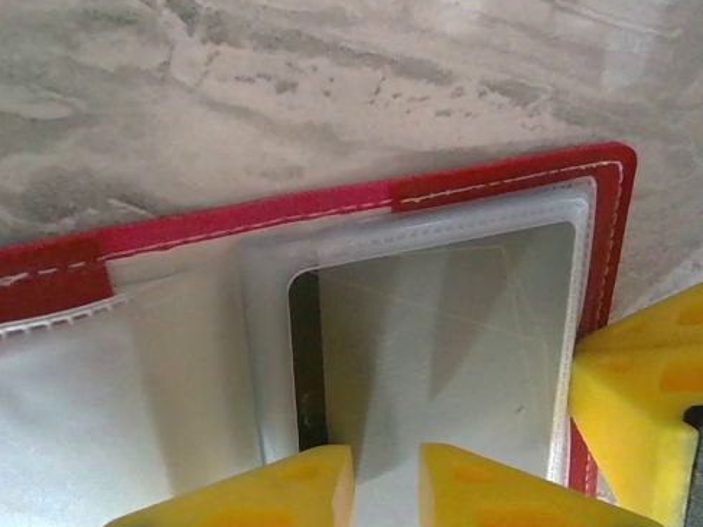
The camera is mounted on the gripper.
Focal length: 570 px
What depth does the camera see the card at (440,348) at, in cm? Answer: About 9.6cm from the camera.
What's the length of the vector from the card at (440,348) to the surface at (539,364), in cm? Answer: Close to 2.5cm.
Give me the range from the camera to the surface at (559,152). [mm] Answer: The depth is 108mm.
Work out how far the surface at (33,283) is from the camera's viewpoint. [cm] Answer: The depth is 7.0cm.
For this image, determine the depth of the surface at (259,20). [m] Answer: Approximately 0.076m.
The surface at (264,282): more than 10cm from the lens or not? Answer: nope
